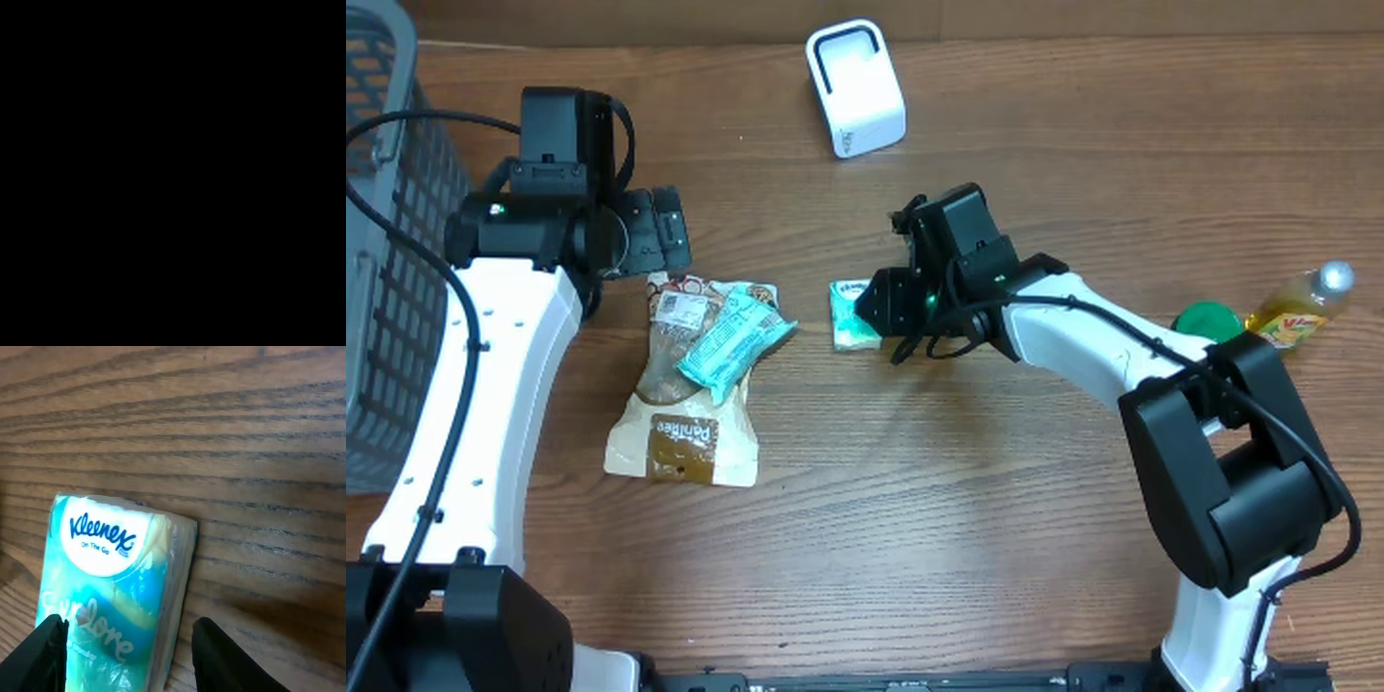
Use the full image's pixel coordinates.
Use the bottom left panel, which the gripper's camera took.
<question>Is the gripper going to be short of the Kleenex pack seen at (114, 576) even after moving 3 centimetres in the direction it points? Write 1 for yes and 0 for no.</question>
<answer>0</answer>
